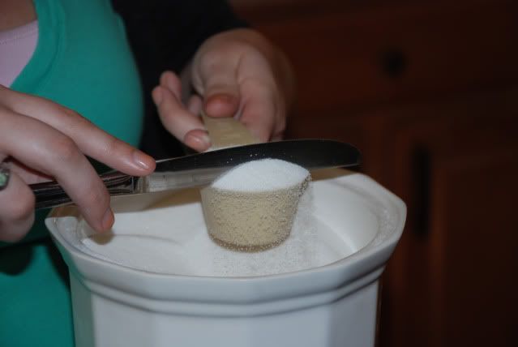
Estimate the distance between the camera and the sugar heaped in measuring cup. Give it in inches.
24.6
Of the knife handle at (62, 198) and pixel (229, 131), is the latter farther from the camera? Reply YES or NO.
YES
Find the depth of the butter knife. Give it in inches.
24.7
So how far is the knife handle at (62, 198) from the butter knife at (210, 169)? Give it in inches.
3.7
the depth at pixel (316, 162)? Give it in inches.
26.0
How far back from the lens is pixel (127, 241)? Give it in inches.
26.6
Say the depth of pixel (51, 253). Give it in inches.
28.6
